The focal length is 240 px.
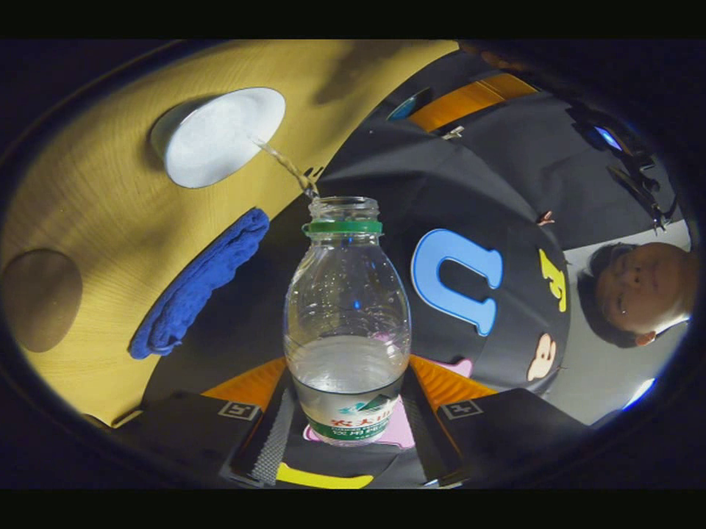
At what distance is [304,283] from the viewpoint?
10.8 centimetres

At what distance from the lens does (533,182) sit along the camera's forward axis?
2.029 ft

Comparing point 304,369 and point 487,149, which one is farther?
point 487,149

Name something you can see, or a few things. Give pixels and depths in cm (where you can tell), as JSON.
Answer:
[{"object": "person", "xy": [640, 289]}, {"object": "bottle", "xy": [346, 315], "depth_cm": 10.0}, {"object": "towel", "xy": [199, 283]}, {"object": "teacup", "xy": [218, 136]}]

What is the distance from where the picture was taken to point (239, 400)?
0.08 meters

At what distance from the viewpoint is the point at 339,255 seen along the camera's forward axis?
10.6 centimetres

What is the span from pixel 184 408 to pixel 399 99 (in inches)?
33.28

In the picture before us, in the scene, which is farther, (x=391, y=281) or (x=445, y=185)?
(x=445, y=185)

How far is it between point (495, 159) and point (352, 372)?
850 mm

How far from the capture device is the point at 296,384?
11.1 centimetres

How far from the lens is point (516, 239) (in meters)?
0.69

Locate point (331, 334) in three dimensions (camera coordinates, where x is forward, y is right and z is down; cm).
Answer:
(10.0, -1.0, 3.5)

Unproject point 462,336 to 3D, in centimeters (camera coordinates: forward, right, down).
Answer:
(60.2, 31.9, 23.4)

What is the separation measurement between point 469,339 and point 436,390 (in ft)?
2.04

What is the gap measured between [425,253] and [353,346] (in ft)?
1.94

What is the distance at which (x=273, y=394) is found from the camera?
0.303 ft

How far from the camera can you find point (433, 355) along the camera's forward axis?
1.806 feet
